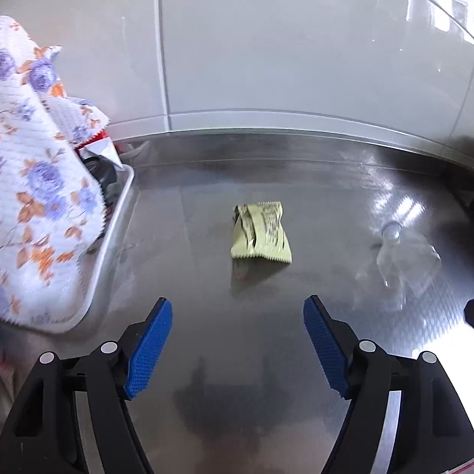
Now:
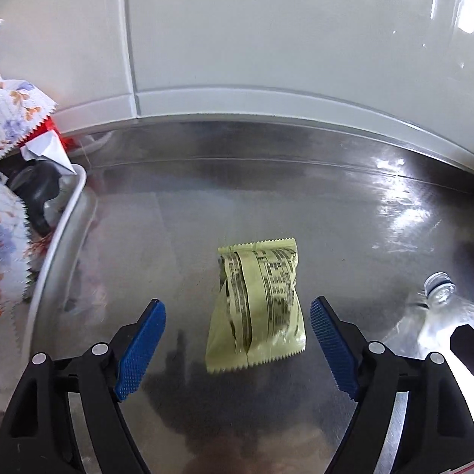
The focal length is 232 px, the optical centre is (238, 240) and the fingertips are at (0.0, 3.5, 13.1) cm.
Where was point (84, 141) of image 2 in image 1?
[126, 148]
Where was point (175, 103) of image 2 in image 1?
[196, 122]
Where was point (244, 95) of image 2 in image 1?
[243, 115]
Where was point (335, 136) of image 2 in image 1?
[312, 139]
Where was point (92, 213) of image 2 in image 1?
[136, 201]
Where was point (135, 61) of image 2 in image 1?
[168, 91]
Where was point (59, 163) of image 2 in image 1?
[113, 161]
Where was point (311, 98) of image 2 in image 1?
[291, 114]
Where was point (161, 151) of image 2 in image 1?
[186, 155]
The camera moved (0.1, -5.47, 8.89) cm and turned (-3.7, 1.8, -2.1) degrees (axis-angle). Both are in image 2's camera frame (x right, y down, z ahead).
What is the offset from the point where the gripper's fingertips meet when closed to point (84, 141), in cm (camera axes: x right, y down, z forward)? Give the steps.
In image 1: (126, 148)
Lens distortion: too large to triangulate
Depth ≈ 21.0 cm
Right of the camera ≈ -18.0 cm
Down from the camera ≈ -11.7 cm
From the fingertips = (right, down, depth) - fingertips = (-18.0, -11.7, 21.0) - (0.0, 3.5, 13.1) = (-18.0, -15.2, 7.9) cm
Between the fingers? no
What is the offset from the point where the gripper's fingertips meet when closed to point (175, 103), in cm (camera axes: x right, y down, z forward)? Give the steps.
In image 1: (196, 122)
Lens distortion: too large to triangulate
Depth ≈ 19.5 cm
Right of the camera ≈ -6.3 cm
Down from the camera ≈ -13.6 cm
From the fingertips = (right, down, depth) - fingertips = (-6.3, -13.6, 19.5) - (0.0, 3.5, 13.1) = (-6.3, -17.1, 6.4) cm
Between the fingers? no
